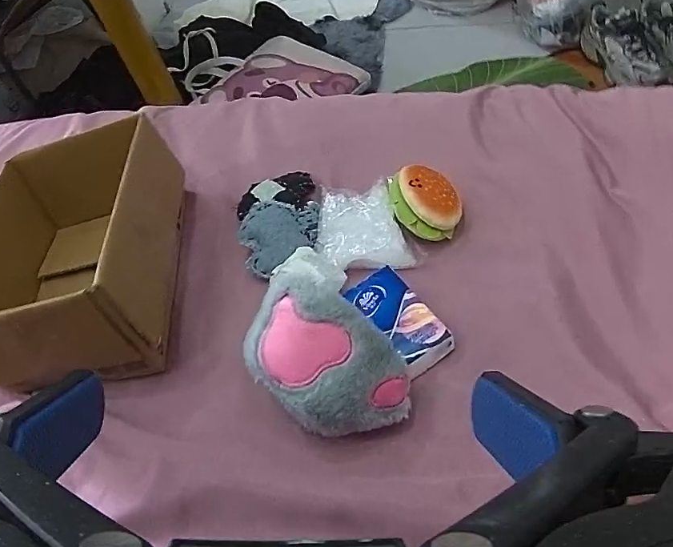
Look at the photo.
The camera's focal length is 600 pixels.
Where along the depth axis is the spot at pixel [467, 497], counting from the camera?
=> 0.294 m
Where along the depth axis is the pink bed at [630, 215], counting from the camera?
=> 0.377 m
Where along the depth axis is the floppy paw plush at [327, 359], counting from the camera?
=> 0.300 m
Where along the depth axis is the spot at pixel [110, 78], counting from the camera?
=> 1.288 m
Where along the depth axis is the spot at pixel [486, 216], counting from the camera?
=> 0.412 m
